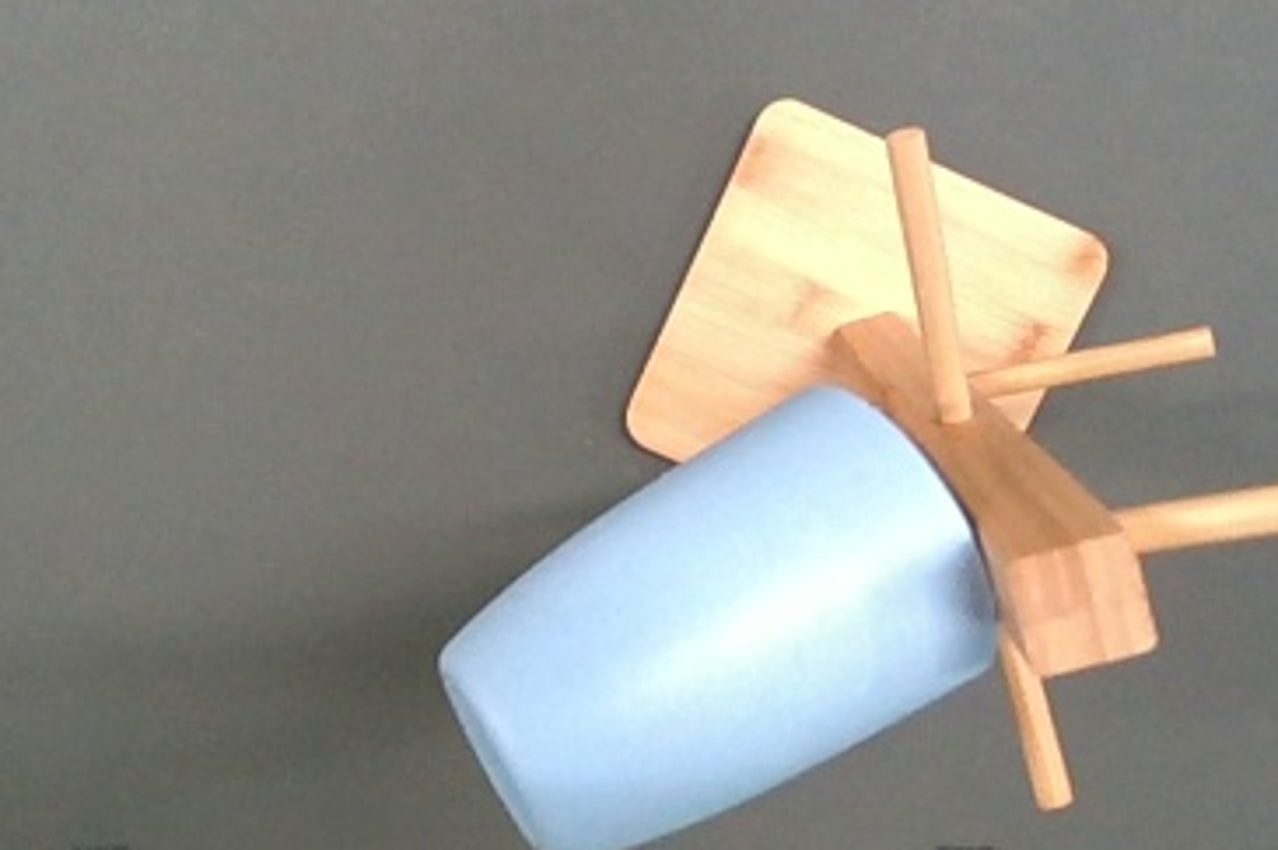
A gripper closing on the cup near x=786, y=592 needs an opening of about 67mm.
Measured end to end, the cup near x=786, y=592 is approximately 111mm.
The cup near x=786, y=592 is at a depth of 274mm.
